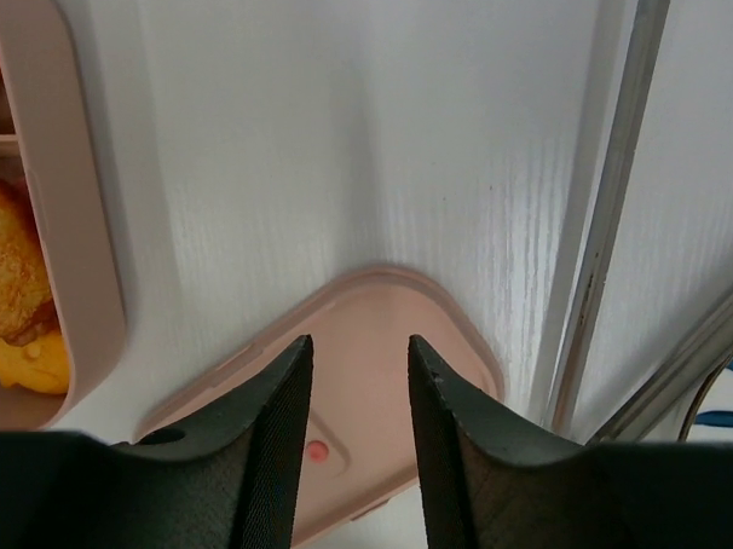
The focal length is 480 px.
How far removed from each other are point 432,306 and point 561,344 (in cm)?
5.9

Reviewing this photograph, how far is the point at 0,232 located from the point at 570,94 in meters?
0.22

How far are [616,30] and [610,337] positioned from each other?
0.12 m

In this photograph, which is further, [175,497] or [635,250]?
[635,250]

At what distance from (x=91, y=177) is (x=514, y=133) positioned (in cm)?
17.0

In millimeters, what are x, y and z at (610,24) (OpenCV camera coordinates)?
(88, -91, 170)

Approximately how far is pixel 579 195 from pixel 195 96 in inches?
6.25

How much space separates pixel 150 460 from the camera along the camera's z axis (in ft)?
0.14

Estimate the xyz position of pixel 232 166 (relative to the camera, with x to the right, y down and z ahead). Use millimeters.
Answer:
(-55, -45, 196)

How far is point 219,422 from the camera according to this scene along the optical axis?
7.9 centimetres

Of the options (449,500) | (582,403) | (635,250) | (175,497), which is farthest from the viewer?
(582,403)

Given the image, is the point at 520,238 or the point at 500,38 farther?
the point at 520,238

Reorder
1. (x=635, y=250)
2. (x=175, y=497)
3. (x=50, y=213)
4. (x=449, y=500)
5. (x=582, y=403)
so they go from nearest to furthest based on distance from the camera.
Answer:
(x=175, y=497), (x=449, y=500), (x=50, y=213), (x=635, y=250), (x=582, y=403)

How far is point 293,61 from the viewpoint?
0.599 feet

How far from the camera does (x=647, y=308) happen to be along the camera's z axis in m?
0.20

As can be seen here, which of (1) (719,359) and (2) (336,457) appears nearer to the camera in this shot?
(1) (719,359)

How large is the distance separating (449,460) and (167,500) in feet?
0.15

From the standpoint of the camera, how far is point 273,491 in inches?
3.31

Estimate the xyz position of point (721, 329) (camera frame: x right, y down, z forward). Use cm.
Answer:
(14.0, 2.2, 18.4)

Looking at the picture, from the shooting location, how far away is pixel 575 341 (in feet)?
0.67

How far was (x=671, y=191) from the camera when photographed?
7.24 inches

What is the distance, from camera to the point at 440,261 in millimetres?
200

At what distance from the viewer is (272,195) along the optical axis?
198 mm
